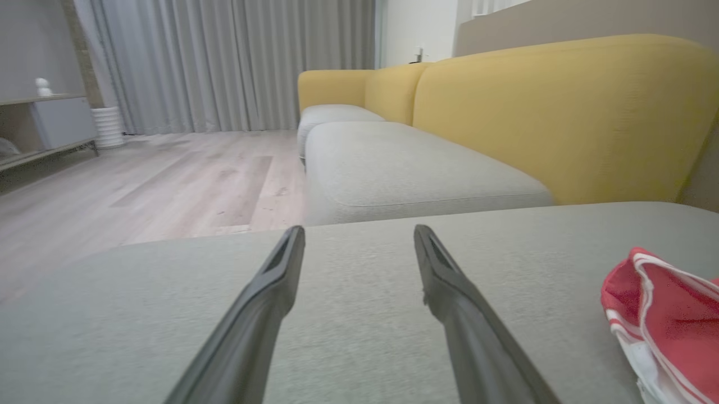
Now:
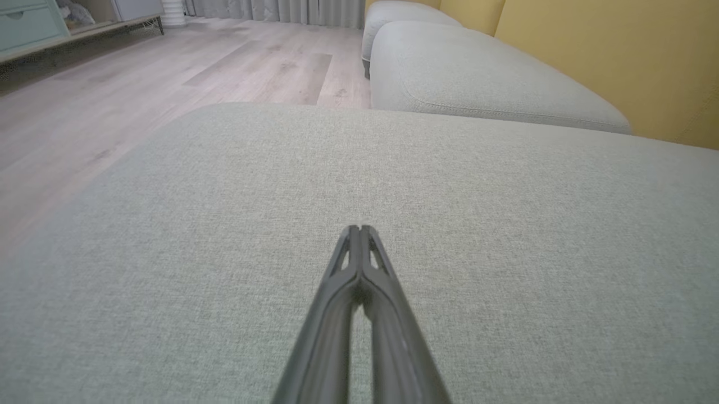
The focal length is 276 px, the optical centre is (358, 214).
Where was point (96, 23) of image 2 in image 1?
[21, 154]
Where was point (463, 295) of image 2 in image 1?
out of view
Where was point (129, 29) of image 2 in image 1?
[60, 155]
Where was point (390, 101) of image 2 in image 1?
[316, 205]
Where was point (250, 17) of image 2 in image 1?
[192, 130]
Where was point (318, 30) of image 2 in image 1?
[260, 134]
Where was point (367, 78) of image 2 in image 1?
[305, 175]
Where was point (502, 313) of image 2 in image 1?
out of view
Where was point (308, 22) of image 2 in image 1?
[249, 129]
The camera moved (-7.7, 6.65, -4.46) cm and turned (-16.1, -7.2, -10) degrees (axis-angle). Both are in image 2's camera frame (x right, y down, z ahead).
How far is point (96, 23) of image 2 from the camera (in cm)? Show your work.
Match in image 1: (21, 154)
Lens distortion: too large to triangulate
Depth by eye ≈ 170.8 cm
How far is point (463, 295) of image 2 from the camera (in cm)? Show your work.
Match in image 1: out of view, so can't triangulate
Depth by eye ≈ 17.6 cm
